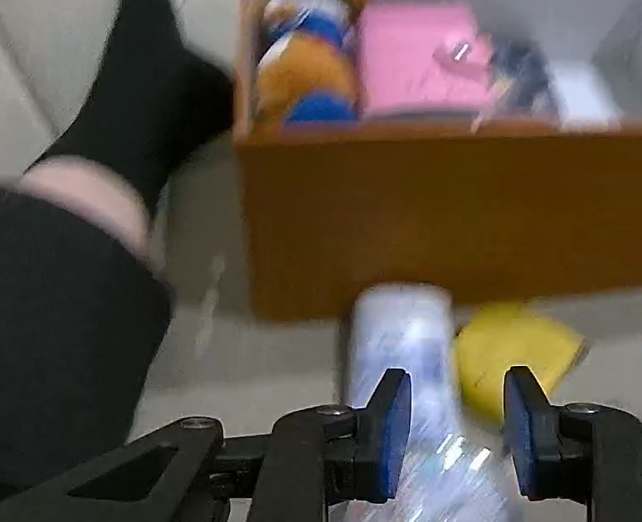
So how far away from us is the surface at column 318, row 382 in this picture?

approx. 27.9 centimeters

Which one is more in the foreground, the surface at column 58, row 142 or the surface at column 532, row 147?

the surface at column 532, row 147

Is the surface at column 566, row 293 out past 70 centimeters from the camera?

no

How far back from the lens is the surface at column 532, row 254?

approx. 26.4 centimeters

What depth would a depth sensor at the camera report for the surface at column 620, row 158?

approx. 21.8 centimeters

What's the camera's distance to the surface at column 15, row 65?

approx. 35.5 centimeters

